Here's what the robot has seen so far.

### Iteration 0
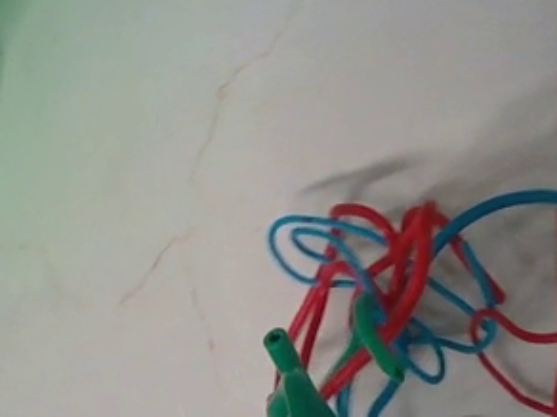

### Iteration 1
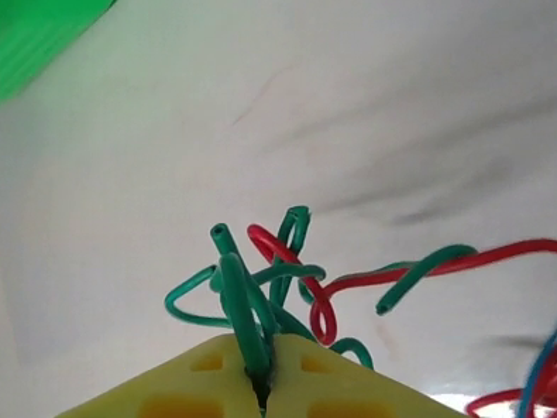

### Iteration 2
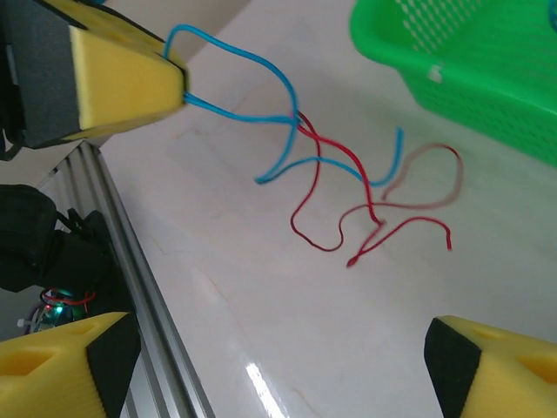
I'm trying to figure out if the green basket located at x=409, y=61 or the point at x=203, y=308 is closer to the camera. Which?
green basket located at x=409, y=61
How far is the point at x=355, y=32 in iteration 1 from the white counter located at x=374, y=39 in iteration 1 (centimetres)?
0.8
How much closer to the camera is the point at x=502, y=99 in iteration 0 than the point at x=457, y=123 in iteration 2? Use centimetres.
11.7
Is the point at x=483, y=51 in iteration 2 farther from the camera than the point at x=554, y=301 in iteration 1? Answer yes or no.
Yes.
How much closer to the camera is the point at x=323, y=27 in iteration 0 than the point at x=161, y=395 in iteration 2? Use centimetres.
9.6
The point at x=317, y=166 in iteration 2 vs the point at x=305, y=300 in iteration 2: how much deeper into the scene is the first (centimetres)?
6.0
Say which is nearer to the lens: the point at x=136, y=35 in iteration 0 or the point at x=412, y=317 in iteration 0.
point at x=412, y=317 in iteration 0
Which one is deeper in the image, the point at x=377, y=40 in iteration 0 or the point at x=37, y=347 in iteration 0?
point at x=37, y=347 in iteration 0
